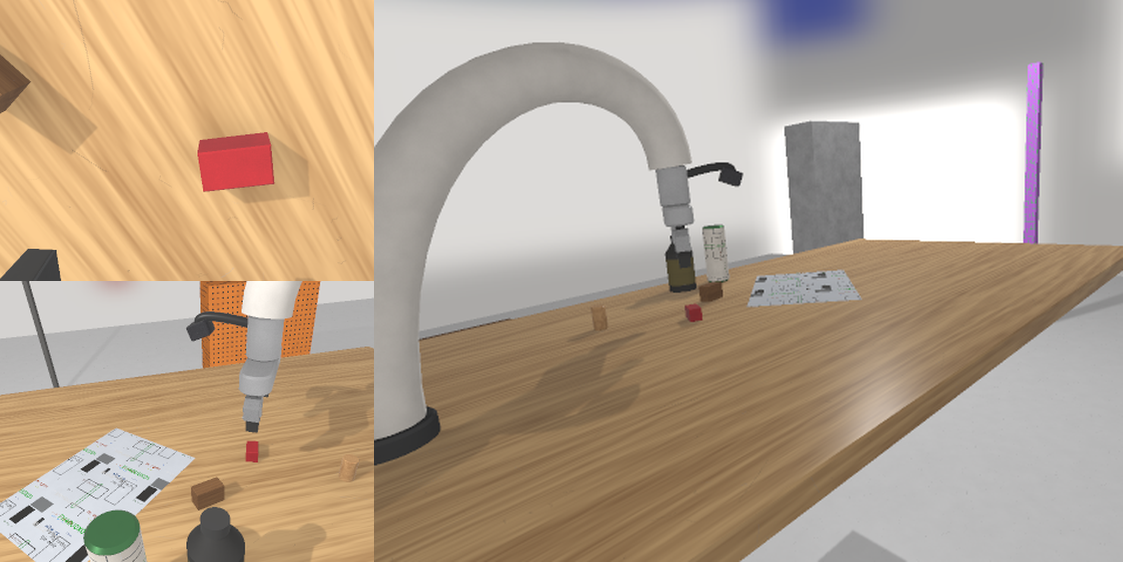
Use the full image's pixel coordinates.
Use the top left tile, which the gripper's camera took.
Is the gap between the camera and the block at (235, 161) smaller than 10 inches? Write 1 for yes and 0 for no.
1
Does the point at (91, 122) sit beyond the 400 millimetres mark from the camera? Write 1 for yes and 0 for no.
0
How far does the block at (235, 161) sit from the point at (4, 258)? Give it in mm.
about 161 millimetres
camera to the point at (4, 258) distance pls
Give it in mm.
about 271 millimetres
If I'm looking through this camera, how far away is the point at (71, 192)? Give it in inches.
about 9.9 inches
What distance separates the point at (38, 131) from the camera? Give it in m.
about 0.242 metres
